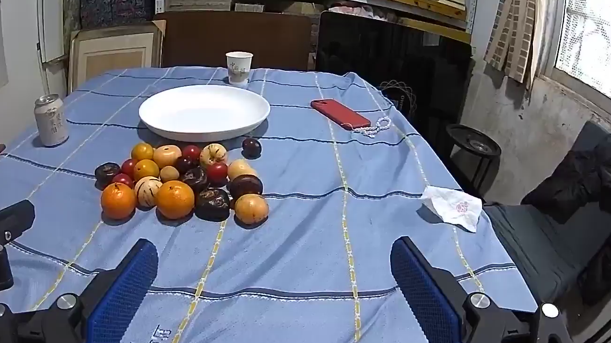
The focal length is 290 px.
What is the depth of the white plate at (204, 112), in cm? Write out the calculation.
Physical size ≈ 25.2 cm
Opposite edges: (138, 114), (270, 112)
Size in the image = √((270 - 138)² + (114 - 112)²) = 132 px
Distance = focal length × physical size / size in the image = 290 × 25.2 / 132 = 55.4 cm
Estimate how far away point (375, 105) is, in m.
0.705
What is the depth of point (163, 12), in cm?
140.3
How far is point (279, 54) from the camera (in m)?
1.513
